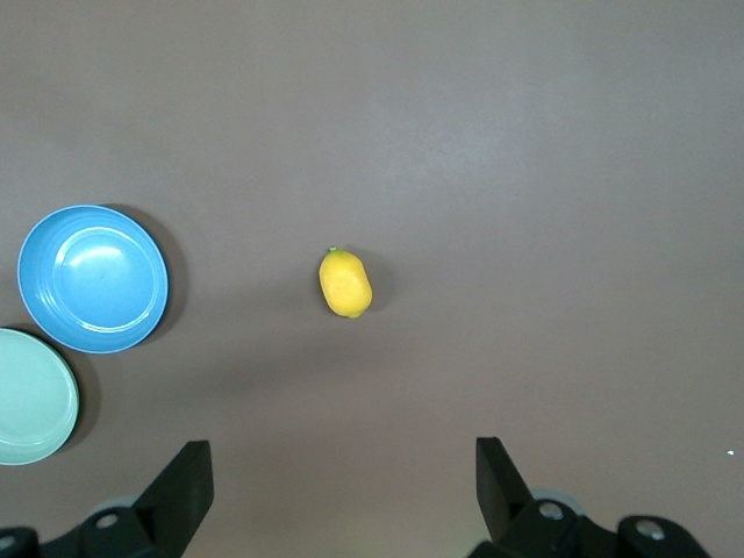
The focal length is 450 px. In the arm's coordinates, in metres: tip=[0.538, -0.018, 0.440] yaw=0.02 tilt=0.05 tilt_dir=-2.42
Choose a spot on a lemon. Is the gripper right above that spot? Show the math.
Lemon: pixel (344, 284)
Spot straight below the gripper: (376, 276)
Offset right in the image ~ -0.037 m
Offset up in the image ~ -0.001 m
Image right, in the arm's axes = (cos(yaw), sin(yaw)) = (cos(0.02), sin(0.02)) = (1.000, 0.020)
Image up, in the arm's axes = (-sin(yaw), cos(yaw)) = (-0.020, 1.000)
Move = offset right * image right + offset up * image up = -0.037 * (1.000, 0.020) + (-0.001) * (-0.020, 1.000) = (-0.037, -0.002) m
Target = tip + move = (0.538, -0.018) + (-0.037, -0.002) = (0.501, -0.020) m
Distance to move = sqrt((-0.037)**2 + (-0.002)**2) = 0.037 m
Lined up (within 0.02 m)? 0.037 >= 0.02, so no
